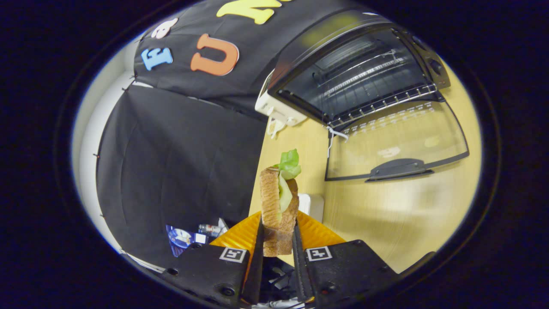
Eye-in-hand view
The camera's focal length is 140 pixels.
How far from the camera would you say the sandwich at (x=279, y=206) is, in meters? 0.105 m
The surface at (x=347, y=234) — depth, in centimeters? 18.6 cm
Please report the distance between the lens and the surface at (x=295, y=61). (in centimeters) 15.0 cm
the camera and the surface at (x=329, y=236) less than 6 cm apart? no
